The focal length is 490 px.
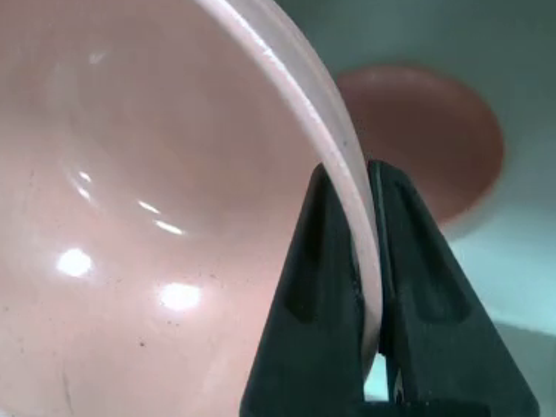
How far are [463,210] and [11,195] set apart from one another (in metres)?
0.290

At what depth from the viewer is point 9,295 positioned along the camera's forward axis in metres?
0.161

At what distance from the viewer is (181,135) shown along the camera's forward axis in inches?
5.60

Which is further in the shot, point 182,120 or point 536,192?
point 536,192

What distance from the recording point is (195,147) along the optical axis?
142mm

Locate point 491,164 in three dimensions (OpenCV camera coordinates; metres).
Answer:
(0.166, -0.034, 0.360)

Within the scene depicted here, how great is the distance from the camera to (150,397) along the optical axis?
153 mm

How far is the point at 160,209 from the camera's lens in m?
0.159

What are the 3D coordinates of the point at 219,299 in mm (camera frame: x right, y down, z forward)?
(-17, 28, 152)

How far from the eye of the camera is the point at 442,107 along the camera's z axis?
15.06 inches

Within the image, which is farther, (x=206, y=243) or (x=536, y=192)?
(x=536, y=192)

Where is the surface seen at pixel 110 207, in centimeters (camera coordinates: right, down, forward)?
(-5.4, 0.0, 16.3)

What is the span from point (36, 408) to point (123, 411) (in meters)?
0.026

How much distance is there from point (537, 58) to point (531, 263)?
0.777 ft

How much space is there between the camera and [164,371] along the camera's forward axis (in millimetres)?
154

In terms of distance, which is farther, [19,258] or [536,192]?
[536,192]

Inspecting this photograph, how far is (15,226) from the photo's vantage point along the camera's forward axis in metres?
0.161

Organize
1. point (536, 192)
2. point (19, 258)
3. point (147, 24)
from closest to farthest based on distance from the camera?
1. point (147, 24)
2. point (19, 258)
3. point (536, 192)

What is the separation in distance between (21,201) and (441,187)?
11.49 inches

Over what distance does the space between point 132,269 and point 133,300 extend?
1.0 centimetres

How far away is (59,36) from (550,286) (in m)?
0.330

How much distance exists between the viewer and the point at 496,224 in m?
0.359

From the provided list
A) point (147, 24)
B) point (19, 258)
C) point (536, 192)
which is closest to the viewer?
point (147, 24)
